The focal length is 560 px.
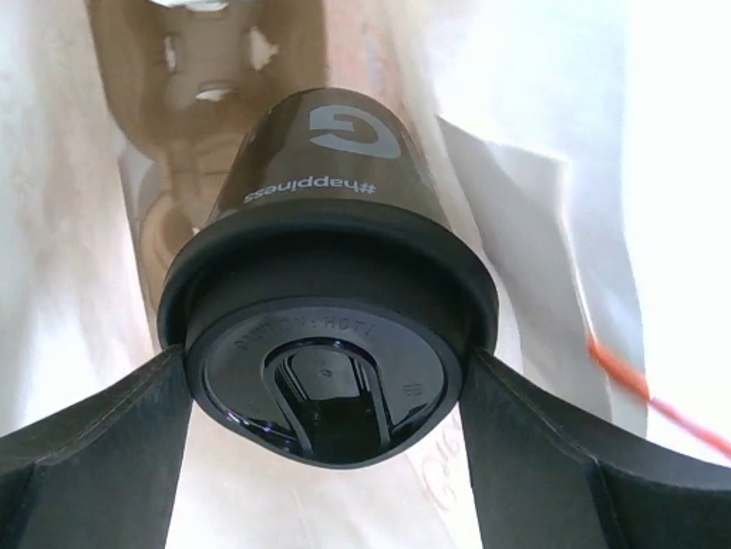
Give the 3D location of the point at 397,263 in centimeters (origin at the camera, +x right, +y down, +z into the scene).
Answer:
(0.7, -0.2, 12.1)

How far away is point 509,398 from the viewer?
106 millimetres

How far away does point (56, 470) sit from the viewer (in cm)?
6.9

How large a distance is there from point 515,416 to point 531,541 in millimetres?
21

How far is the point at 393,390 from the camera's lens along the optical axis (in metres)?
0.127

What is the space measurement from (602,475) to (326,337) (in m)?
0.061

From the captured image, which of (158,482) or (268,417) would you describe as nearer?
(158,482)

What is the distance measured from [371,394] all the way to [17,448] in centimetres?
7.3

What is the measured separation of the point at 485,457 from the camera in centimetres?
11.3

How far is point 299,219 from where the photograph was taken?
117 mm

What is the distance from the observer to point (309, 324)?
115 millimetres

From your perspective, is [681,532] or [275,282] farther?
[275,282]

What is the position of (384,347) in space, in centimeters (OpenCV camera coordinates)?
(0.4, 1.6, 11.9)

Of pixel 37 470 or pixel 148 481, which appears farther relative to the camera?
pixel 148 481

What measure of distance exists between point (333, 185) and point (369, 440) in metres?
0.063

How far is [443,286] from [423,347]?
1.6cm

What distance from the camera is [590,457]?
0.253ft

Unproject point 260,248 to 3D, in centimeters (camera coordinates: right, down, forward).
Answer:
(-2.3, -0.6, 12.1)

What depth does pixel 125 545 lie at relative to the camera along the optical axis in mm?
87

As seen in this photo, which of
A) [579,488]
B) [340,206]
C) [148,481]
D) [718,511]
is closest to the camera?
[718,511]

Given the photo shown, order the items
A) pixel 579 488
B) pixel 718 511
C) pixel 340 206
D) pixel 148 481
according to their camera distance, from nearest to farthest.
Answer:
pixel 718 511 → pixel 579 488 → pixel 148 481 → pixel 340 206

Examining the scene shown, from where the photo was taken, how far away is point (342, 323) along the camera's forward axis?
0.114 m
